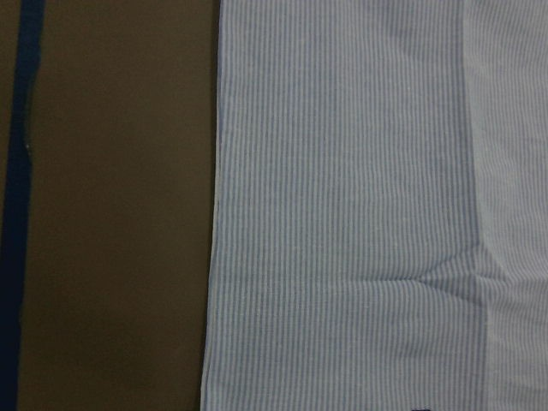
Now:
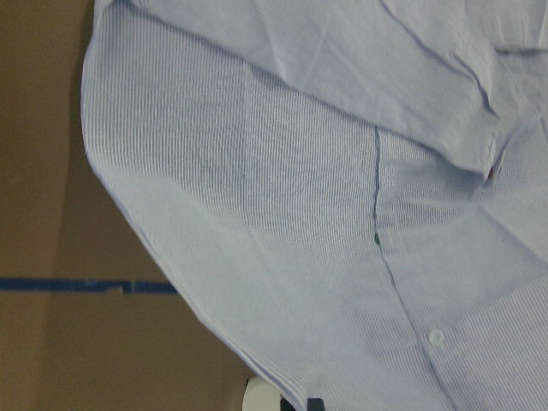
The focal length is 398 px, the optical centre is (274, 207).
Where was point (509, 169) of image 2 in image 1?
out of view
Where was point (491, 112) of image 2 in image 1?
out of view
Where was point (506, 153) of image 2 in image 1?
out of view
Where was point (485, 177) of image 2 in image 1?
out of view
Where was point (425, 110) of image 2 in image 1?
out of view
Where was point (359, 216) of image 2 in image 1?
out of view
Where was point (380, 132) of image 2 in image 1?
out of view
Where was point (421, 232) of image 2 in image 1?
out of view
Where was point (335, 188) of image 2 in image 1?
out of view
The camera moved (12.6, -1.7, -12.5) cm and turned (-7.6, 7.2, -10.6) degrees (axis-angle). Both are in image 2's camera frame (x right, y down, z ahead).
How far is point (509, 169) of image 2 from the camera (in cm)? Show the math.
Match in image 1: out of view, so can't triangulate
Depth: about 39.1 cm
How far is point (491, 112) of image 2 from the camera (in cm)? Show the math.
Match in image 1: out of view, so can't triangulate
Depth: about 38.8 cm
